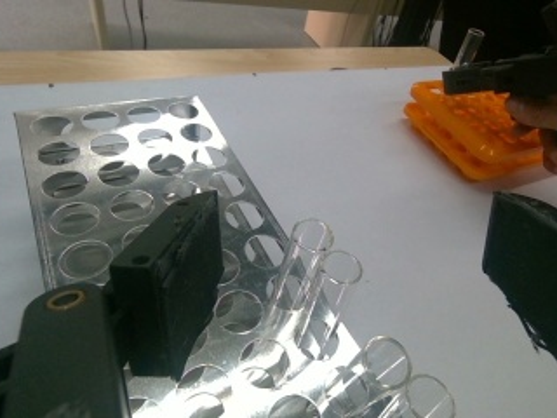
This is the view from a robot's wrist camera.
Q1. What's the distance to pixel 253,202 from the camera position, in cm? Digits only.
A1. 19.6

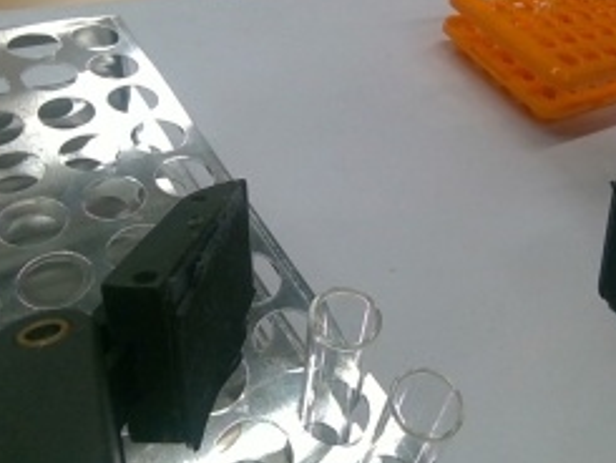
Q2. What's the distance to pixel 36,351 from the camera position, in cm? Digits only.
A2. 6.5

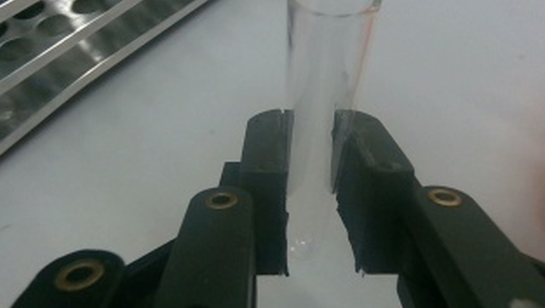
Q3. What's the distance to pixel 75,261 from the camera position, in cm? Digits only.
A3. 6.3

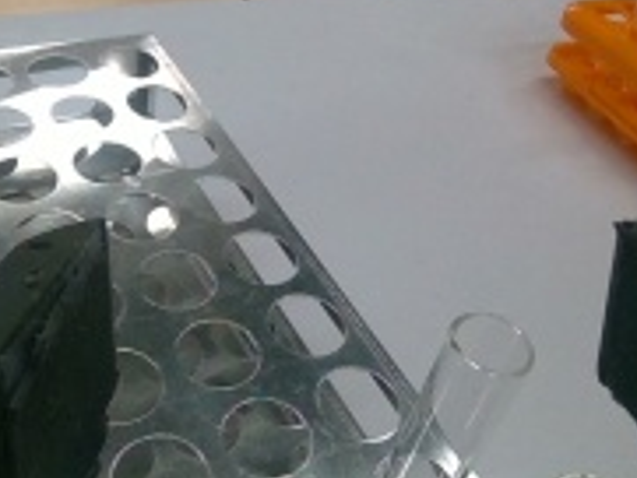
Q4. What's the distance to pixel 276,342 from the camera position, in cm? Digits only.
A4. 17.3

